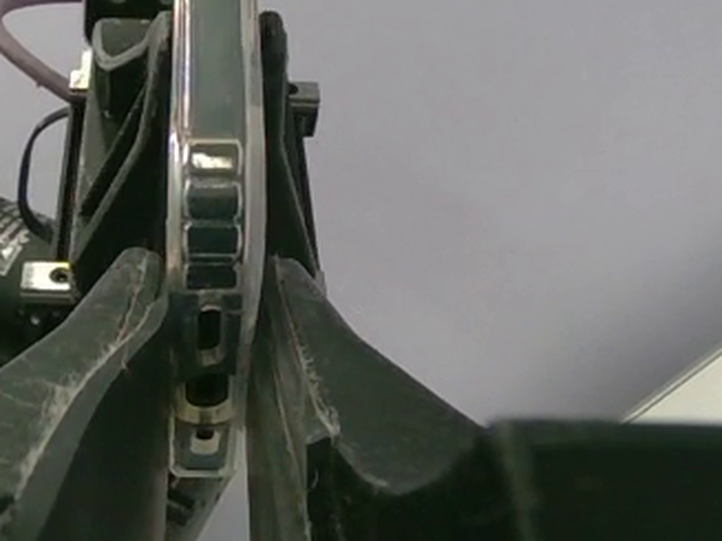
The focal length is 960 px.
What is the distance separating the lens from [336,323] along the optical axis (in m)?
0.12

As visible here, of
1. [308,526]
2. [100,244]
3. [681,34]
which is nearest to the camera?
[308,526]

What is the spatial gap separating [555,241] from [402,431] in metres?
0.71

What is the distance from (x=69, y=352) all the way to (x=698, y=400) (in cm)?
69.0

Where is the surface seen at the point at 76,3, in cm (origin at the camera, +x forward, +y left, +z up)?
(66.5, 20.9, 19.6)

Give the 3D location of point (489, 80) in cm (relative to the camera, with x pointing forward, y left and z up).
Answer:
(74.0, -9.6, 14.7)

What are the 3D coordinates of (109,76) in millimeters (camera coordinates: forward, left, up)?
(250, 69, 53)

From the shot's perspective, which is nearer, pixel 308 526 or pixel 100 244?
pixel 308 526

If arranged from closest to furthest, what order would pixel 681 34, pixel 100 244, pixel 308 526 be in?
pixel 308 526 → pixel 100 244 → pixel 681 34

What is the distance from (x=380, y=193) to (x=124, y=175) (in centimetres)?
54.2

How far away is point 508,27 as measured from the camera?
0.73 meters

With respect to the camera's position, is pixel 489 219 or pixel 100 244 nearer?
pixel 100 244

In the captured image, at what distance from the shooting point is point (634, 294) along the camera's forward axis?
2.645 ft

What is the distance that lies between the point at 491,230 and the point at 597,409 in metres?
0.18

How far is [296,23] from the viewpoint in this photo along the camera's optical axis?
700mm

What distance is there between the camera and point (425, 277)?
30.13 inches

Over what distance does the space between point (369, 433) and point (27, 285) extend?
0.25m

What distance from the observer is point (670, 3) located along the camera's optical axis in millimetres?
757

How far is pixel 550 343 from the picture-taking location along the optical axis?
31.50 inches

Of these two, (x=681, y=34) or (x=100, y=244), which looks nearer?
(x=100, y=244)

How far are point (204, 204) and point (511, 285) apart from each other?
2.256 ft

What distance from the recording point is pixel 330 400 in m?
0.09

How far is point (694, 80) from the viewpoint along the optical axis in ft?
2.54
